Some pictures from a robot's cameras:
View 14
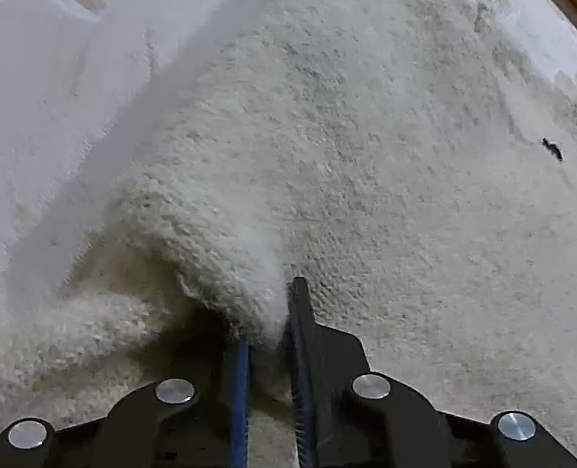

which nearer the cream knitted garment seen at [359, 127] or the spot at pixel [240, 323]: the spot at pixel [240, 323]
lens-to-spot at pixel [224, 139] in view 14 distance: 116 mm
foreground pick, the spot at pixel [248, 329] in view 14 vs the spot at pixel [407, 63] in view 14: the spot at pixel [248, 329] in view 14
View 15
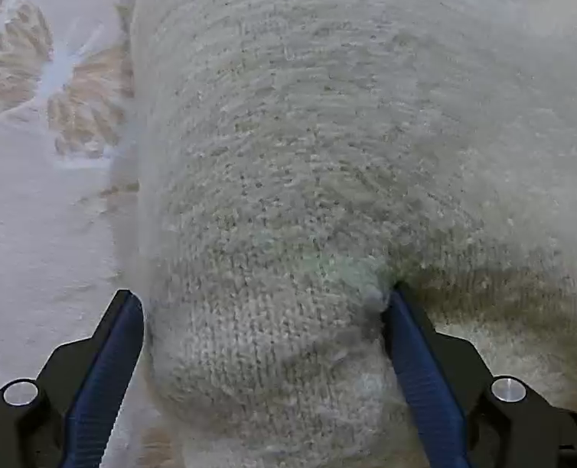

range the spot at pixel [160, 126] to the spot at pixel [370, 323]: 75 mm
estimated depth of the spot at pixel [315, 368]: 101 mm
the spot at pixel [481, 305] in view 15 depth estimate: 116 mm
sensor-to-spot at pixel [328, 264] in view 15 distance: 102 mm
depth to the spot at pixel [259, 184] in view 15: 105 mm
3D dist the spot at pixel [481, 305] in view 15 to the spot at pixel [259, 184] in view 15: 66 mm
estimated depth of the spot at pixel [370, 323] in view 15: 105 mm
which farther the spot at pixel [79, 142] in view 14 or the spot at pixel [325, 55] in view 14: the spot at pixel [325, 55] in view 14
